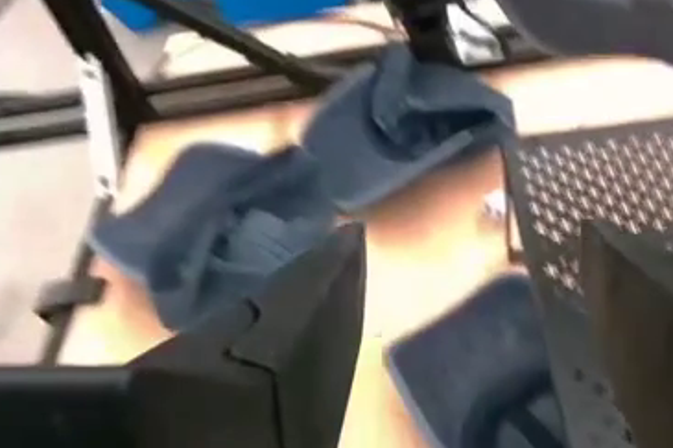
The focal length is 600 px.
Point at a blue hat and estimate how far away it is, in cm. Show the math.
Position in the image: (236, 211)
Edge pixels: (139, 281), (307, 155)
Size in the image = sqrt((307 - 139)^2 + (281 - 155)^2) = 210 px
True size: about 18.4 cm
Depth = focal length * true size / size in the image = 600 * 18.4 / 210 = 52.6 cm
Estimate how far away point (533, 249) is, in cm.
37.2
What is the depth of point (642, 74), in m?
0.684
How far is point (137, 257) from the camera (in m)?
0.537
